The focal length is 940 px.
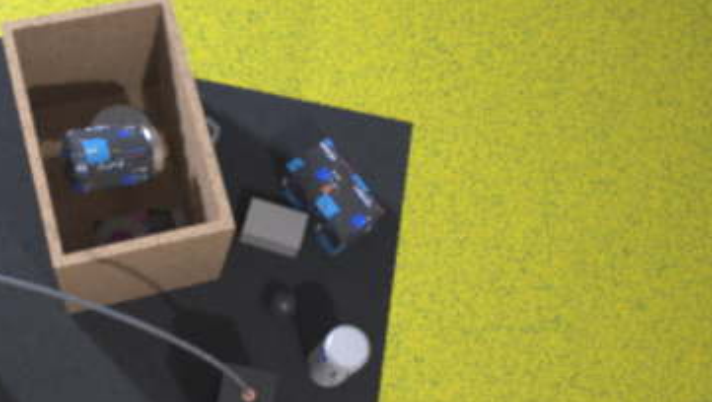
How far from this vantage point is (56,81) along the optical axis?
119.3cm

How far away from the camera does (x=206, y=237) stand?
103.0 centimetres

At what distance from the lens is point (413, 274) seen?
207.3 centimetres

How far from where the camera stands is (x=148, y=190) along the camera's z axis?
124.5cm

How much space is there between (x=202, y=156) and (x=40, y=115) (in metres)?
0.32

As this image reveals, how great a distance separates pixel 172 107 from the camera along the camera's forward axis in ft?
3.96

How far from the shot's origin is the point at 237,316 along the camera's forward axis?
1217mm

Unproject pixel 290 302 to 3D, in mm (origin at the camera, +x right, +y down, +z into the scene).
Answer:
(-85, 130, 1201)

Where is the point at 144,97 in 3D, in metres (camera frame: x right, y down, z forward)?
(-0.294, -0.144, 1.288)

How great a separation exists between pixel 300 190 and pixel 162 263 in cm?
23.2

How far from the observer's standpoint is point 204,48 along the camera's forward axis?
7.040 feet

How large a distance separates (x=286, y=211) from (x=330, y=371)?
0.23m

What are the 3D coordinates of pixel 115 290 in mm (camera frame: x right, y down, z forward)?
(-296, 110, 1129)

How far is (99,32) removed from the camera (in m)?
1.11

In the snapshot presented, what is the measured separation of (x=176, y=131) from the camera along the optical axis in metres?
1.22
